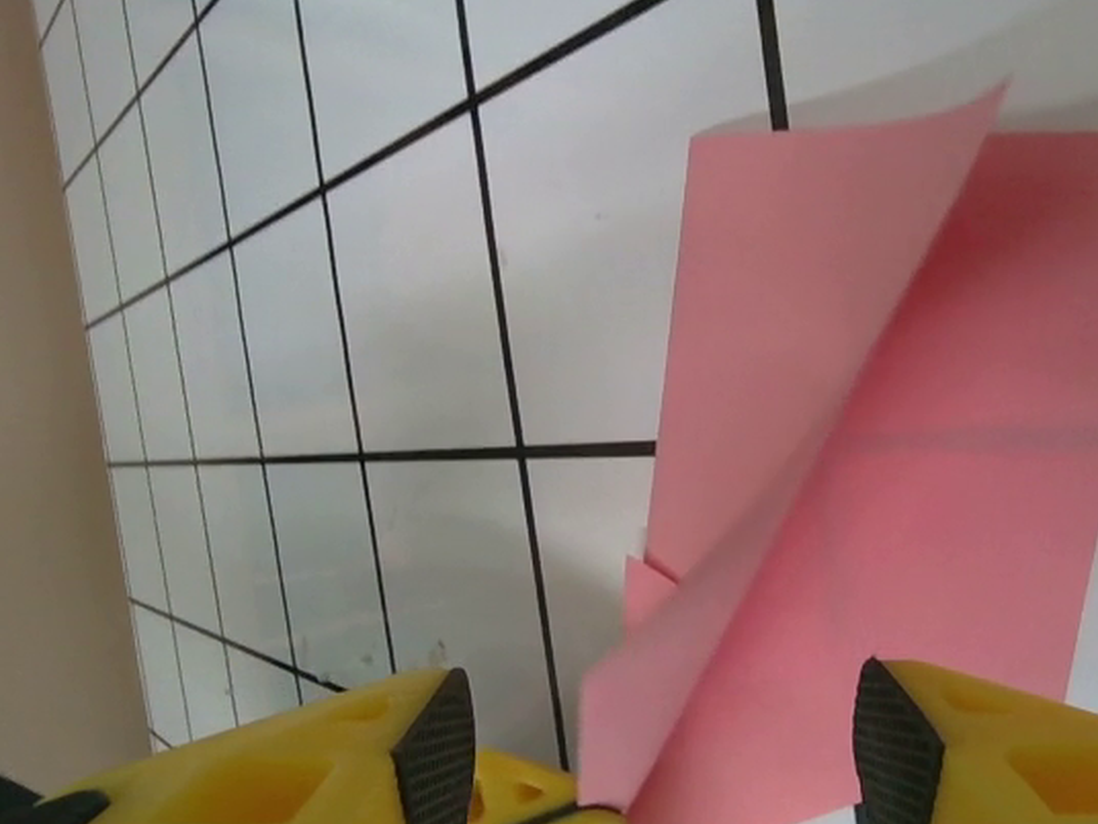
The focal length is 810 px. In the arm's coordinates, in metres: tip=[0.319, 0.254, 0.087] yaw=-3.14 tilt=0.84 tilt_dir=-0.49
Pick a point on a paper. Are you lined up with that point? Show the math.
Paper: at (885, 449)
Going straight down, the gripper lands at: (955, 563)
Error right in the image: about -0.013 m
Error up in the image: about 0.019 m
Image right, in the arm's axes = (cos(yaw), sin(yaw)) = (cos(-3.14), sin(-3.14)) = (-1.000, -0.002)
Image up, in the arm's axes = (-sin(yaw), cos(yaw)) = (0.002, -1.000)
Move = error right * image right + error up * image up = -0.013 * (-1.000, -0.002) + 0.019 * (0.002, -1.000) = (0.013, -0.019) m
New position = tip + move = (0.319, 0.254) + (0.013, -0.019) = (0.332, 0.235) m
Length of the move = sqrt(0.013^2 + (-0.019)^2) = 0.023 m
Lined up (within 0.02 m)? 0.023 >= 0.02, so no
